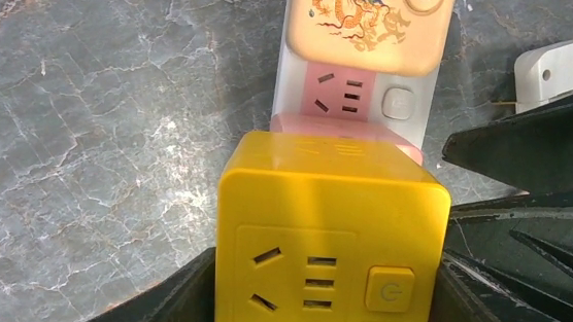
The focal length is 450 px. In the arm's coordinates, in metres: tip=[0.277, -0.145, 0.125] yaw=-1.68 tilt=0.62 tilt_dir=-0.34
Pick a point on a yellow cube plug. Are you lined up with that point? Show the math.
Yellow cube plug: pixel (334, 209)
Going straight down, the gripper lands at: (321, 256)
Error right in the image: about -0.001 m
Error up in the image: about 0.027 m
Image right, in the arm's axes = (cos(yaw), sin(yaw)) = (cos(-1.68), sin(-1.68)) = (-0.109, -0.994)
Image up, in the arm's axes = (-sin(yaw), cos(yaw)) = (0.994, -0.109)
Move = error right * image right + error up * image up = -0.001 * (-0.109, -0.994) + 0.027 * (0.994, -0.109) = (0.027, -0.002) m
New position = tip + move = (0.277, -0.145) + (0.027, -0.002) = (0.304, -0.147) m
Distance to move = sqrt(0.027^2 + (-0.002)^2) = 0.027 m
Lined up (within 0.02 m)? 0.027 >= 0.02, so no
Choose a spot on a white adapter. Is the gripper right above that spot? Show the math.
White adapter: pixel (562, 68)
Going straight down, the gripper lands at: (321, 256)
Error right in the image: about 0.145 m
Error up in the image: about 0.061 m
Image right, in the arm's axes = (cos(yaw), sin(yaw)) = (cos(-1.68), sin(-1.68)) = (-0.109, -0.994)
Image up, in the arm's axes = (-sin(yaw), cos(yaw)) = (0.994, -0.109)
Move = error right * image right + error up * image up = 0.145 * (-0.109, -0.994) + 0.061 * (0.994, -0.109) = (0.045, -0.151) m
New position = tip + move = (0.277, -0.145) + (0.045, -0.151) = (0.322, -0.296) m
Distance to move = sqrt(0.045^2 + (-0.151)^2) = 0.158 m
Lined up (within 0.02 m)? 0.158 >= 0.02, so no
